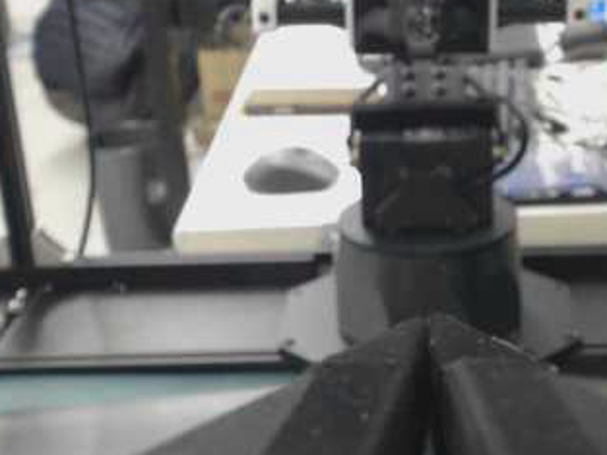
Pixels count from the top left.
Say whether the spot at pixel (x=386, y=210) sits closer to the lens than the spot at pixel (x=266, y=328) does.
yes
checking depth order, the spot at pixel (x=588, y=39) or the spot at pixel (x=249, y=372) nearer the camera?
the spot at pixel (x=249, y=372)
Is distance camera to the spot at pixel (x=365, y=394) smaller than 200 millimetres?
yes
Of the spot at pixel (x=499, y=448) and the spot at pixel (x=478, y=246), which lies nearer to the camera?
the spot at pixel (x=499, y=448)
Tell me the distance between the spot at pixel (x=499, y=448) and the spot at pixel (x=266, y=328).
roughly 748 millimetres
